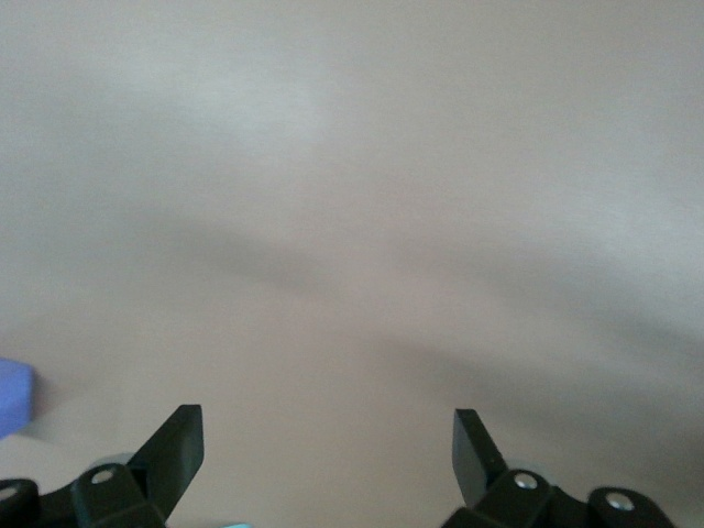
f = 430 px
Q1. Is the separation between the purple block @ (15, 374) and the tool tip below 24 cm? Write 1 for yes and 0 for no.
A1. 0

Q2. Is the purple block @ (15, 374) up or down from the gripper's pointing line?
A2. down

